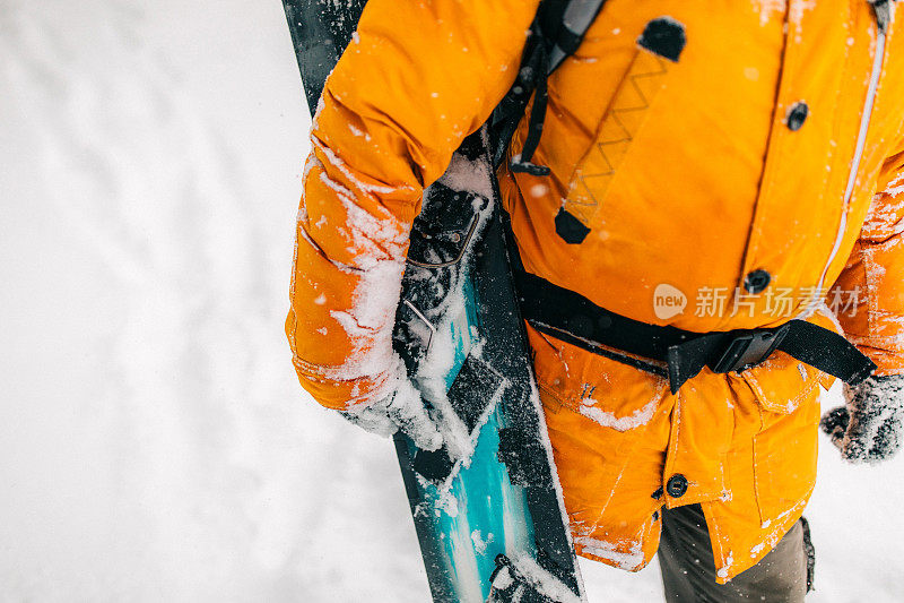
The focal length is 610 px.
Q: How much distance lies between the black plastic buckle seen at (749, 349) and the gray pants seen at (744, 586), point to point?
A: roughly 37.0 centimetres
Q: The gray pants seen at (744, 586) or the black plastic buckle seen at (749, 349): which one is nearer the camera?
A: the black plastic buckle
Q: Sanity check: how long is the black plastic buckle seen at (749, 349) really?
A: roughly 8.7 centimetres
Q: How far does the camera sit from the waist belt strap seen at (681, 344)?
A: roughly 57.6 centimetres
